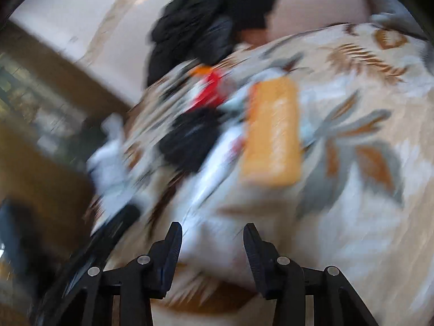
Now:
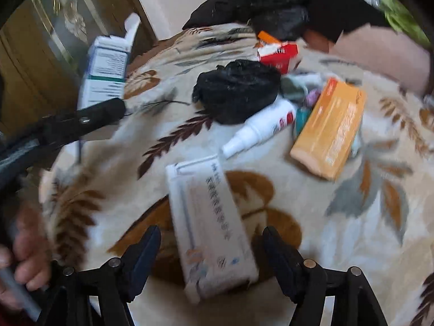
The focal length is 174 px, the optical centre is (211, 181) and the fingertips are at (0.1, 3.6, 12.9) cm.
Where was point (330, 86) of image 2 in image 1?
[255, 92]
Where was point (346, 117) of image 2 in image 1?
[277, 115]
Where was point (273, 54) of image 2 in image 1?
[204, 90]
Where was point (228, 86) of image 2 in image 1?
[175, 146]
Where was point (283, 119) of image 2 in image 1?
[236, 146]
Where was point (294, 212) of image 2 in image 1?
[266, 233]
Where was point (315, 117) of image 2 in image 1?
[251, 134]
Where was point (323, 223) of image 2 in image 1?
[295, 230]
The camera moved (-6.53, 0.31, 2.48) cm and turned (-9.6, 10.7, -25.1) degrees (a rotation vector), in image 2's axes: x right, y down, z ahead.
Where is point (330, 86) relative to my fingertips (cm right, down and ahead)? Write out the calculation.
In image 1: (255, 92)
Lens distortion: too large to triangulate
Depth ≈ 12.2 cm
Right of the camera ≈ 11.8 cm
Down from the camera ≈ -9.4 cm
From the fingertips = (right, down, depth) − fingertips = (11.8, -9.4, 12.2) − (0.1, 3.6, 12.9) = (11.7, -13.0, -0.7) cm
Between the fingers? no
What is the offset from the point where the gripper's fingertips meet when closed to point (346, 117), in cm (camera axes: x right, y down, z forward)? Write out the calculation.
In image 1: (277, 115)
Lens distortion: too large to triangulate
Depth ≈ 11.3 cm
Right of the camera ≈ 12.2 cm
Down from the camera ≈ -5.8 cm
From the fingertips = (right, down, depth) − fingertips = (12.2, -5.8, 11.3) − (0.1, 3.6, 12.9) = (12.1, -9.4, -1.6) cm
Between the fingers? no
